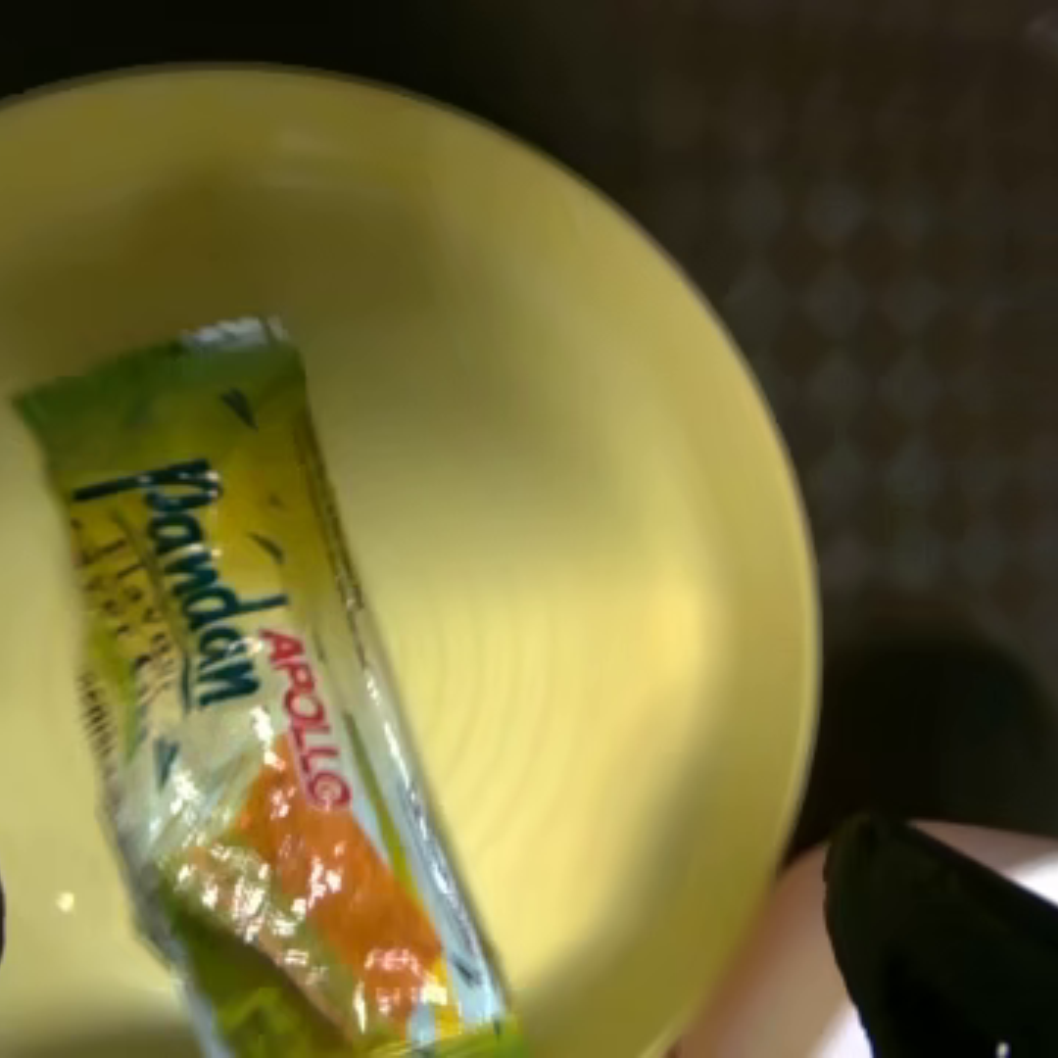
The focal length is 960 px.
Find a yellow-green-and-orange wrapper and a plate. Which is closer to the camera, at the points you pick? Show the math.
Yellow-green-and-orange wrapper: at (230, 706), depth ≈ 15.4 cm
Plate: at (603, 559), depth ≈ 17.5 cm
Compare the depths: 15.4 < 17.5
Answer: yellow-green-and-orange wrapper
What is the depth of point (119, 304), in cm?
14.8
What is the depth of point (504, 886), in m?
0.177
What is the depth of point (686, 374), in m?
0.161
